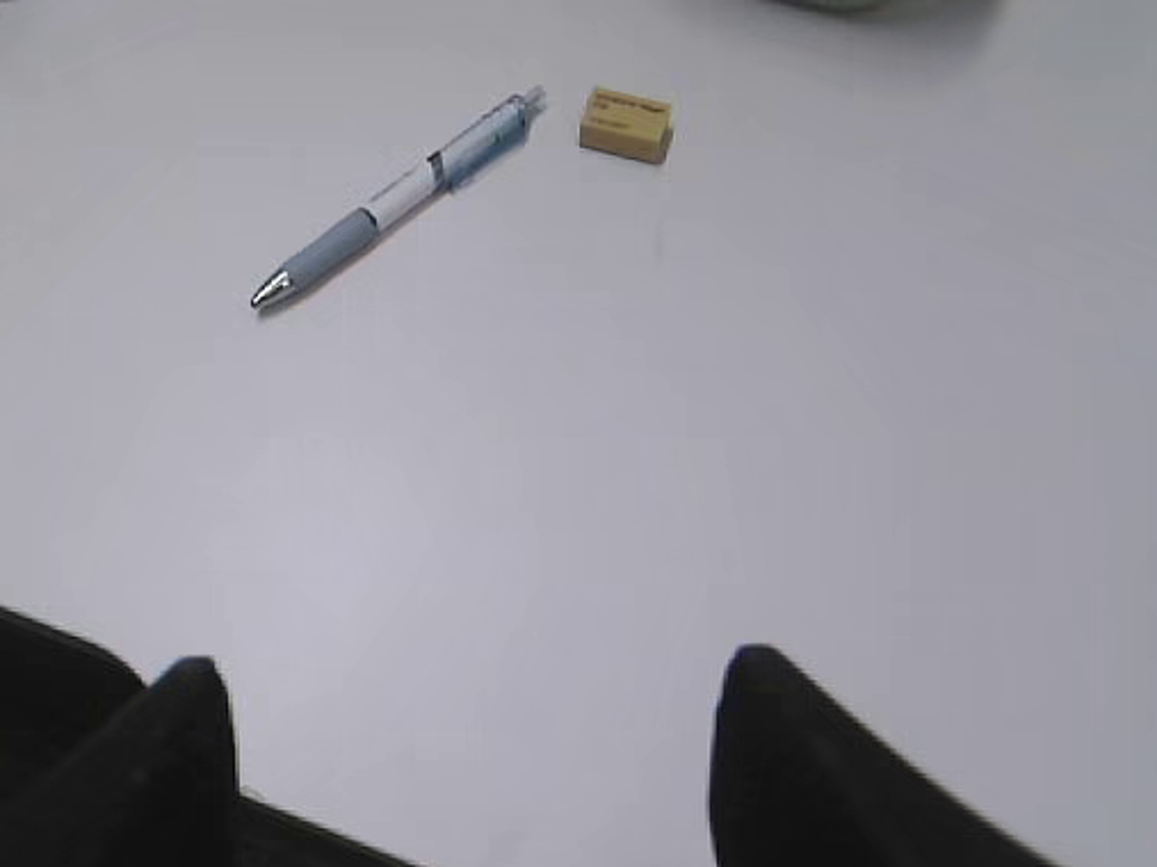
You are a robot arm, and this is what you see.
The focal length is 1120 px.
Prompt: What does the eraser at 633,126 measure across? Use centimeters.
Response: 2.3 centimetres

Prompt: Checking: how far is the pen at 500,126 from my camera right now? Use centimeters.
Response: 42.6 centimetres

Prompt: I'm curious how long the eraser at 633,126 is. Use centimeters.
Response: 3.4 centimetres

